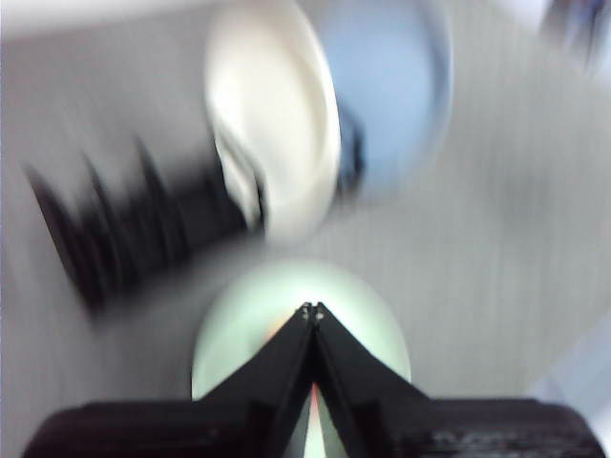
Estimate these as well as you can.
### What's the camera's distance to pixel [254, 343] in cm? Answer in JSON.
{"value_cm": 43.3}

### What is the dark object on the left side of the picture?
It looks like a black rack with upright prongs.

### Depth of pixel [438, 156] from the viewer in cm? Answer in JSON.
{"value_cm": 64.0}

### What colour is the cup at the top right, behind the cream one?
It is light blue.

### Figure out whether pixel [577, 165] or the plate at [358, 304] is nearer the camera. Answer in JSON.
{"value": "plate at [358, 304]"}

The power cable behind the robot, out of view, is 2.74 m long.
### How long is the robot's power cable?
2.74 m

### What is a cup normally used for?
Holding drinks.

